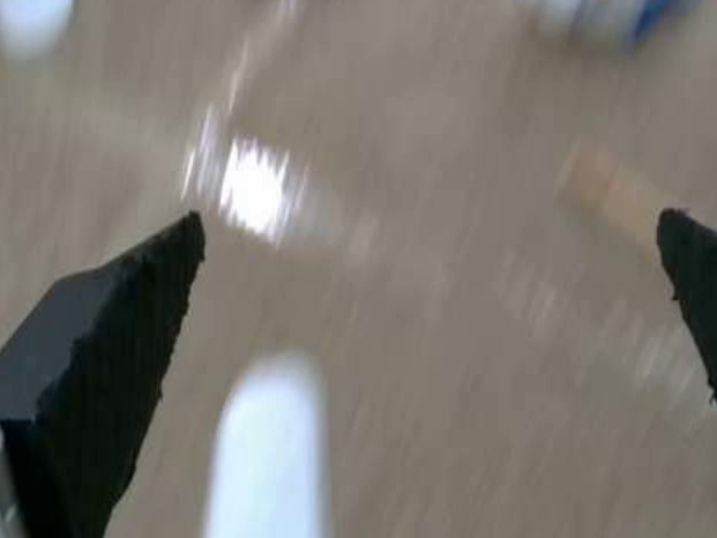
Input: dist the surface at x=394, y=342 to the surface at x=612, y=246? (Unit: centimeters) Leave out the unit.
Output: 16.8
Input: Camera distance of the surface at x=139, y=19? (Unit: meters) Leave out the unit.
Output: 0.668
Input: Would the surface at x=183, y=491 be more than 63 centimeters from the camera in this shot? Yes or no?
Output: No.
